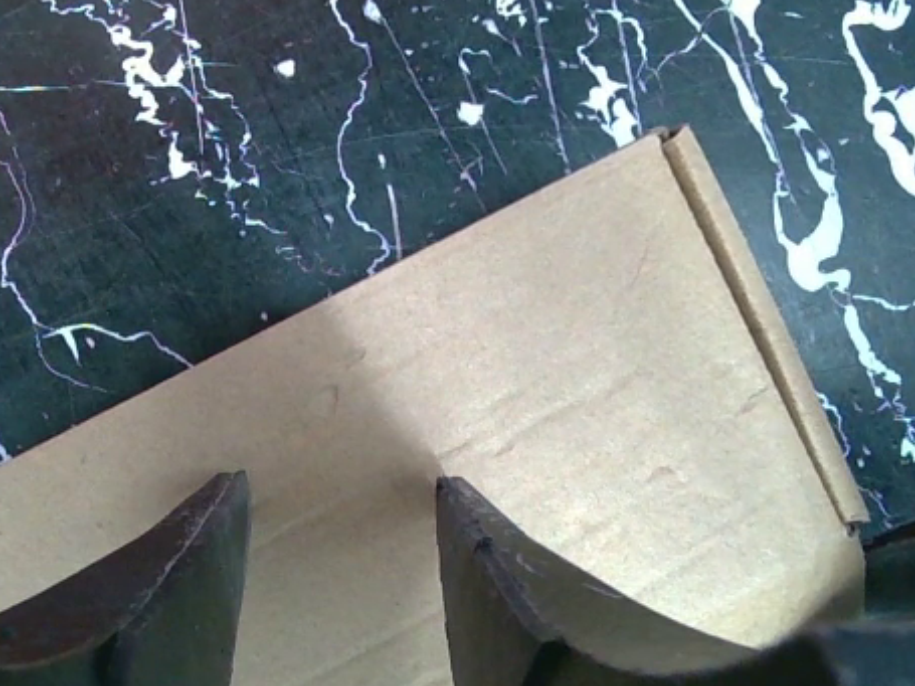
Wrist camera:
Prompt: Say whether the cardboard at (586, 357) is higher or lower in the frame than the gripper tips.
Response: Higher.

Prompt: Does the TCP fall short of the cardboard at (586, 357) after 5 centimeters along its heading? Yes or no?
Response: No.

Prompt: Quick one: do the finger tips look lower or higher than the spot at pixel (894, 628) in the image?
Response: Higher.

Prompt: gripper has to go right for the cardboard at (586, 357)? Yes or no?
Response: Yes.

